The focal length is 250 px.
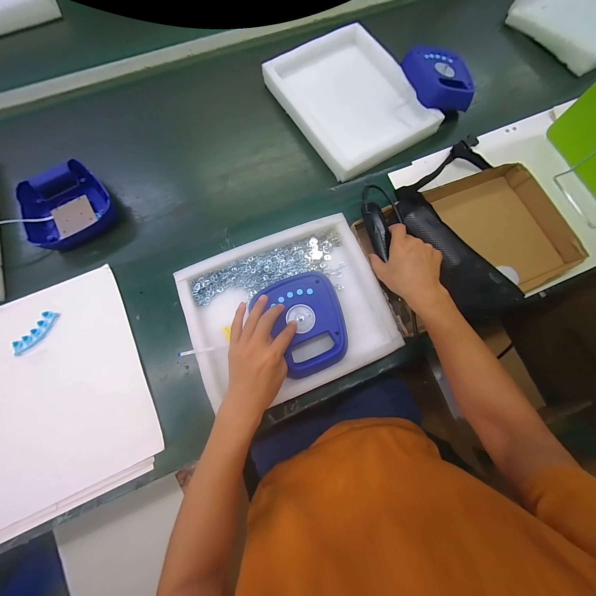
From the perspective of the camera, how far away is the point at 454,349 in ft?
1.313

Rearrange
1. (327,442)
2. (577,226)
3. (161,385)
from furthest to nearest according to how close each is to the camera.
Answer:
(577,226)
(327,442)
(161,385)

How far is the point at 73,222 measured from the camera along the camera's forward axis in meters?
0.520

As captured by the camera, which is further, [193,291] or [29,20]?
[29,20]

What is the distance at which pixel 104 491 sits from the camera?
420 millimetres

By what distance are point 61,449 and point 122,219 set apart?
0.661 meters

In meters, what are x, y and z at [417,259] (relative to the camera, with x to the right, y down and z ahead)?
(0.199, -0.064, 0.424)

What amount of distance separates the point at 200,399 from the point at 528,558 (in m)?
0.461

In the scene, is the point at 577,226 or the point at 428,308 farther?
the point at 577,226

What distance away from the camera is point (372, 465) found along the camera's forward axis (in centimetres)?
39.4

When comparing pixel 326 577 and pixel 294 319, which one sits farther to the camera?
pixel 294 319

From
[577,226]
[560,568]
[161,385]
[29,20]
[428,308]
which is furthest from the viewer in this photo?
[29,20]

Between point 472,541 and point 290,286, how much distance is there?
15.27 inches

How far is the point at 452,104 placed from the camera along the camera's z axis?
620 millimetres

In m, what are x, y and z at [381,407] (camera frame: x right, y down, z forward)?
(0.202, 0.265, 0.619)

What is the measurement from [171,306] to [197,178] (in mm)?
297

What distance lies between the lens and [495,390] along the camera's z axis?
0.376 meters

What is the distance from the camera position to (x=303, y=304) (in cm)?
45.9

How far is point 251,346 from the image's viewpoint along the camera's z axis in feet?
1.246

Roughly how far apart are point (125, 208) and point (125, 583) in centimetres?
105.5

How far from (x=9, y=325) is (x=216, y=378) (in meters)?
0.534

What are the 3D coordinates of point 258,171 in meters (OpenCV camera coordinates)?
(-0.091, -0.289, 0.582)

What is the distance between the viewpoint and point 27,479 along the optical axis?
62.9 centimetres
